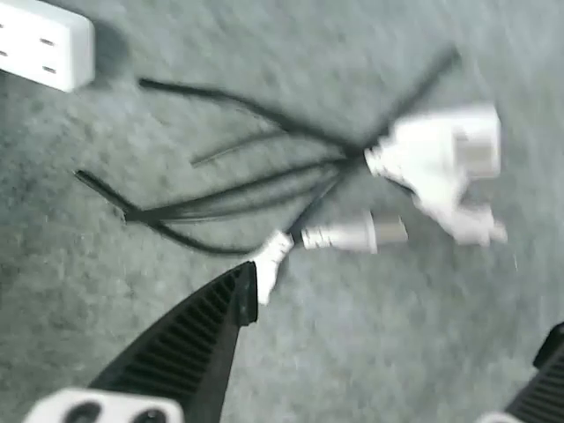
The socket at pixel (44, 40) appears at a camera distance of 7 in.
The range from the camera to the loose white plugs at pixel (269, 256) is 8 in.
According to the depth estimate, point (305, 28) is 8 in from the camera.
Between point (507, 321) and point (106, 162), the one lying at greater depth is point (507, 321).
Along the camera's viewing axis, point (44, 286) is 8 in out.
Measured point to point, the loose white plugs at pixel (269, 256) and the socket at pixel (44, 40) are 6 in apart.
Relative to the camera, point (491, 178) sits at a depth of 9 in.
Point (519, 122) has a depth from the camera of 8 in.
